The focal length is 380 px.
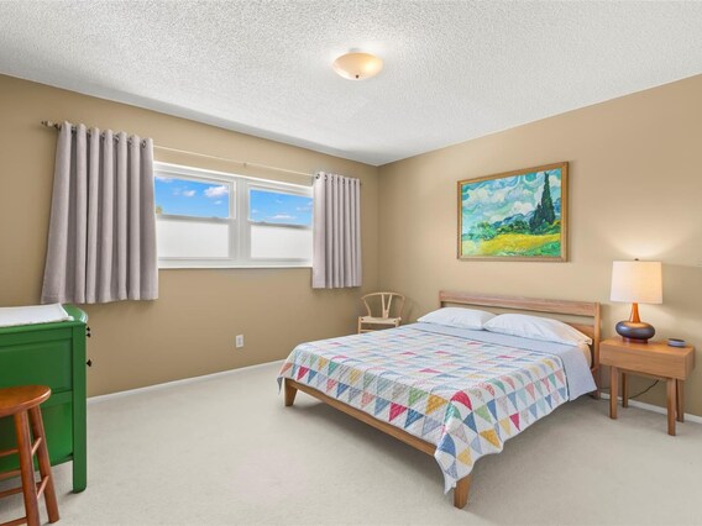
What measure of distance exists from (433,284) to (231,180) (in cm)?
272

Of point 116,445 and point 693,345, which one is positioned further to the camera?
point 693,345

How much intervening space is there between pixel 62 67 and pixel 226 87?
1.15 m

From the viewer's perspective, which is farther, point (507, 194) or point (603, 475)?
point (507, 194)

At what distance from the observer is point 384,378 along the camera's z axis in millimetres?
2433

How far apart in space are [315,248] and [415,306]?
1.55 m

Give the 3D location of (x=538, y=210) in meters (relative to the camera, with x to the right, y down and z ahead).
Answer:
(1.88, -0.53, 3.84)

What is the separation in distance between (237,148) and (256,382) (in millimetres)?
2480

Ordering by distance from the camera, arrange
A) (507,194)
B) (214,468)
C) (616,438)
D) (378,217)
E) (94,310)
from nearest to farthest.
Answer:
(214,468) < (616,438) < (94,310) < (507,194) < (378,217)

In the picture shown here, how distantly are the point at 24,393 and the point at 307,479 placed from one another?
4.75 ft

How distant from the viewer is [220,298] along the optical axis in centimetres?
400

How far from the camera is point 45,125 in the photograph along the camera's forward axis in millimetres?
2991

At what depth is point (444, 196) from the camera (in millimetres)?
4711

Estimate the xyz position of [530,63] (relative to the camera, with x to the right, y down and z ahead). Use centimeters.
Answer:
(128, -142, 272)

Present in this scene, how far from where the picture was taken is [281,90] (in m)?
3.14

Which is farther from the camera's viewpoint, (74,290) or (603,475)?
(74,290)

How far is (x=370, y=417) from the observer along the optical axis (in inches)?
97.2

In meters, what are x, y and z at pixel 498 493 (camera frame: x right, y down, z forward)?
(0.78, 1.21, 2.01)

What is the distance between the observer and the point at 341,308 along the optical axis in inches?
202

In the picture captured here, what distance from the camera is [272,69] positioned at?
2.79 metres

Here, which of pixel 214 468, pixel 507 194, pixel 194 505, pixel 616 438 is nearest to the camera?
pixel 194 505

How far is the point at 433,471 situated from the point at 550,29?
2741 millimetres

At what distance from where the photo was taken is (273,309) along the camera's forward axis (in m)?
4.43
